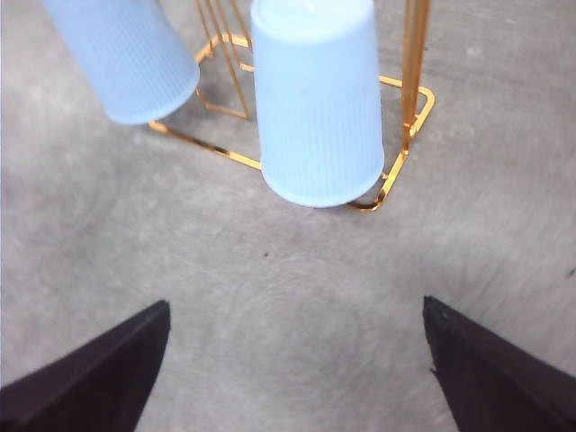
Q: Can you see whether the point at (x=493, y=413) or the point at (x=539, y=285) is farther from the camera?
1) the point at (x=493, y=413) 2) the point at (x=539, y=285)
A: 2) the point at (x=539, y=285)
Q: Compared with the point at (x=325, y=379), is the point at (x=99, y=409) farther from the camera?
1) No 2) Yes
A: 1) No
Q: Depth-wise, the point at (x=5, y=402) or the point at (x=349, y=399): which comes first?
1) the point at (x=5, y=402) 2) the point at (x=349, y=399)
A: 1) the point at (x=5, y=402)
